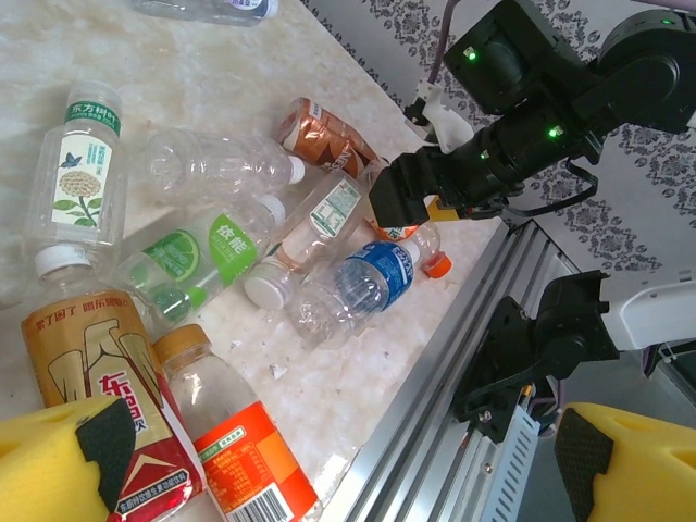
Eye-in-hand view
**Which is nearest the camera out of the point at (151, 372) and the point at (117, 121)?
(a) the point at (117, 121)
(b) the point at (151, 372)**
b

**From the camera's point of view, is the gold-and-red bottle @ (92, 375) more than 13cm away?
(a) No
(b) Yes**
b

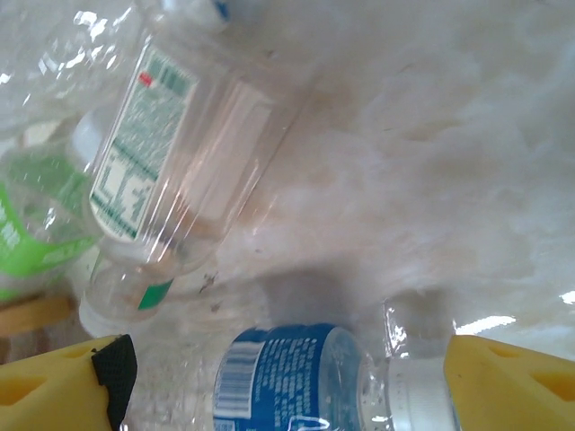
**Which is nearest the camera out of the blue-label bottle @ (301, 377) and the point at (37, 389)?
(a) the point at (37, 389)
(b) the blue-label bottle @ (301, 377)**
a

**From the camera's point of view, is the point at (466, 192) more than 20cm away?
(a) Yes
(b) No**
b

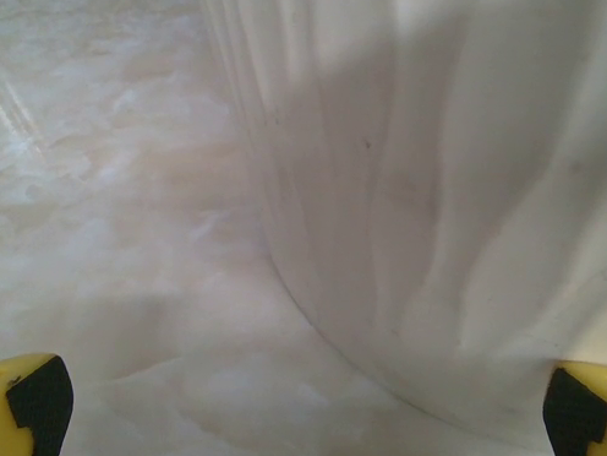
**Which is nearest the camera out of the point at (18, 74) and the point at (124, 1)?
(a) the point at (124, 1)
(b) the point at (18, 74)**
b

**From the camera's point of view, is the point at (43, 454) more than 4cm away?
(a) Yes
(b) No**
a

